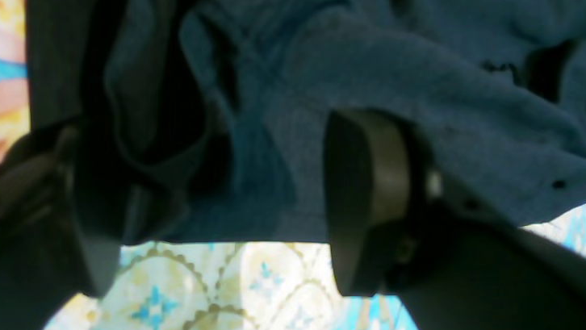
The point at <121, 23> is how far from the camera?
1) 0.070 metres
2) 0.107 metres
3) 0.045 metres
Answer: 2)
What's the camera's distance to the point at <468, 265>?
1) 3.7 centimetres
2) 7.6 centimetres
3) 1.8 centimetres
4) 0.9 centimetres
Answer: 2)
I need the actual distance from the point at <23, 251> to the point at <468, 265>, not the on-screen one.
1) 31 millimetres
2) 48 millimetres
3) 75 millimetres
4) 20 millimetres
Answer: 3)
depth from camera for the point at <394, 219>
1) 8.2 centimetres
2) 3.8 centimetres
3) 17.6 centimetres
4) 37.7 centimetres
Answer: 1)
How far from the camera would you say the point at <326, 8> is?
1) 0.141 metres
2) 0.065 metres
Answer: 1)
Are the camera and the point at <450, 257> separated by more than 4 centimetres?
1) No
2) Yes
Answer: 2)
